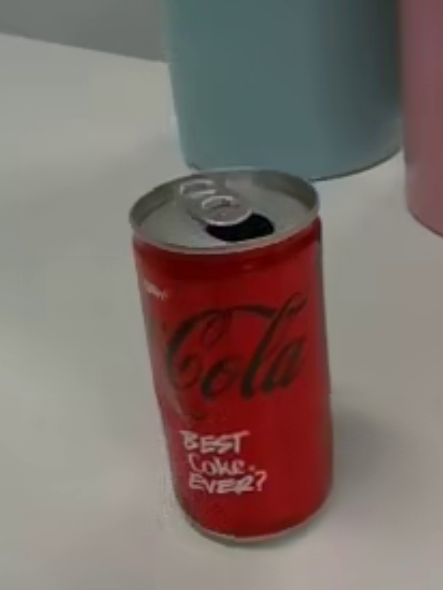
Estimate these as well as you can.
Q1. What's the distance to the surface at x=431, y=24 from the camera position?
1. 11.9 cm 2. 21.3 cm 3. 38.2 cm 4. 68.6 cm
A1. 3. 38.2 cm

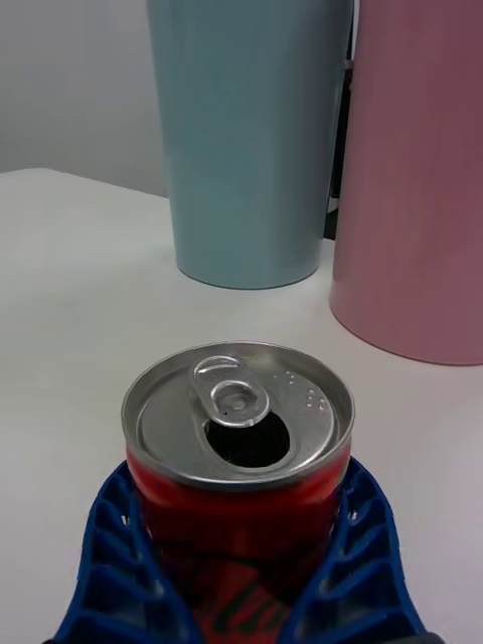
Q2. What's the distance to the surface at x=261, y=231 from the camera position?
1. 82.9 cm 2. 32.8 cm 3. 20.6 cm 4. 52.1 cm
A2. 2. 32.8 cm

